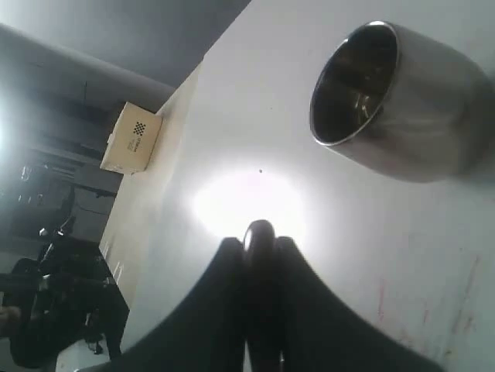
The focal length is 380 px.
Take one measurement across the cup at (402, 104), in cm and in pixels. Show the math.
Physical size ≈ 9.9 cm
Edges: (323, 68), (489, 144)
Size in pixels = √((489 - 323)² + (144 - 68)²) = 183 px
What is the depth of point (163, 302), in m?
0.654
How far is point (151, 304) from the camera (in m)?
0.718
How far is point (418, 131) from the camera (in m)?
0.185
